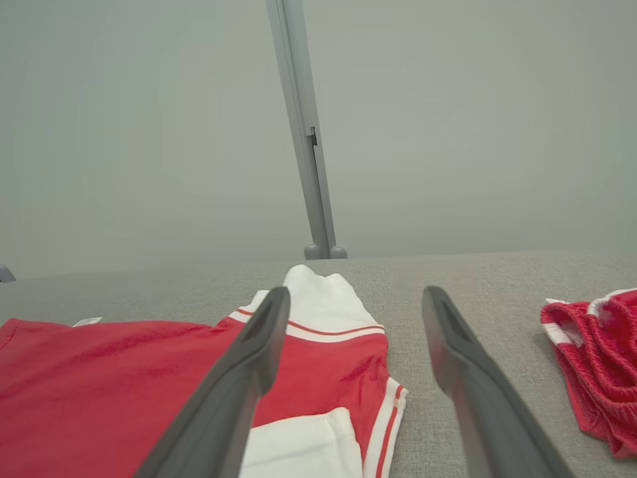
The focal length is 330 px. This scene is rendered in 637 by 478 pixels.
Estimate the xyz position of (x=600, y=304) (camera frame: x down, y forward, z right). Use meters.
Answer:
(0.047, 0.214, 0.205)

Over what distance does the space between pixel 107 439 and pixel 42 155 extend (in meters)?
0.884

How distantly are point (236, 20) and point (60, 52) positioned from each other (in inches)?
15.64

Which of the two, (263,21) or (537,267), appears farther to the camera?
(263,21)

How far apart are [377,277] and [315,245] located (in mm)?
431

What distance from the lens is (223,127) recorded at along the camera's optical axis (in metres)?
0.732

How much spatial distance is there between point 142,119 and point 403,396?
791mm

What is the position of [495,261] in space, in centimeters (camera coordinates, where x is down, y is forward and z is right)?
(2.8, 39.1, 22.1)

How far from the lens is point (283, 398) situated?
23.1 centimetres

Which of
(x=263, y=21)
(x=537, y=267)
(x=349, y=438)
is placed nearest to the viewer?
(x=349, y=438)

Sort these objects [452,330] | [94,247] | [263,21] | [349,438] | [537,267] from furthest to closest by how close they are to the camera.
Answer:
1. [94,247]
2. [263,21]
3. [537,267]
4. [349,438]
5. [452,330]

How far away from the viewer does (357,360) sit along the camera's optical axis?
244mm

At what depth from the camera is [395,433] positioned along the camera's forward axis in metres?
0.191

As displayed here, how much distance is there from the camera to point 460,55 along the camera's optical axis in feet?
1.856

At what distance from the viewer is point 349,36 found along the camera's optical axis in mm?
595

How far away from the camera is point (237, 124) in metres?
0.723

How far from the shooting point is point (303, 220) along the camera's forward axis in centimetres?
79.0

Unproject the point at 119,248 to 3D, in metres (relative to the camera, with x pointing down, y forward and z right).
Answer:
(0.028, 0.935, -0.540)

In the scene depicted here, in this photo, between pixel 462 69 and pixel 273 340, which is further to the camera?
pixel 462 69

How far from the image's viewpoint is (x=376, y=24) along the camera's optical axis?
57.8cm

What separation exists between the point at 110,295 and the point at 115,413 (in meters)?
0.248

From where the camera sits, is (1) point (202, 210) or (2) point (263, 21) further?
(1) point (202, 210)

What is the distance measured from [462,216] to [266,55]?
50.3 centimetres
